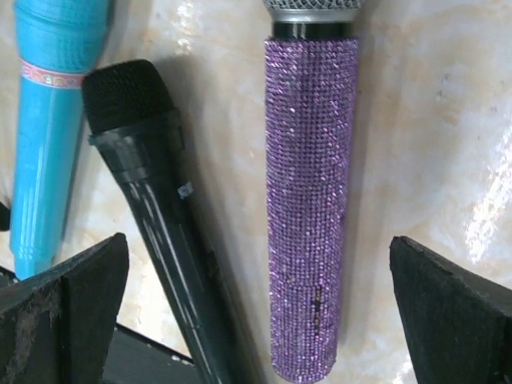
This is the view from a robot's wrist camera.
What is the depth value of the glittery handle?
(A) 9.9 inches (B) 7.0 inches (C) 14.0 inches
(B) 7.0 inches

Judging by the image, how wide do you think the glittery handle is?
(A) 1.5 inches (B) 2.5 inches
(A) 1.5 inches

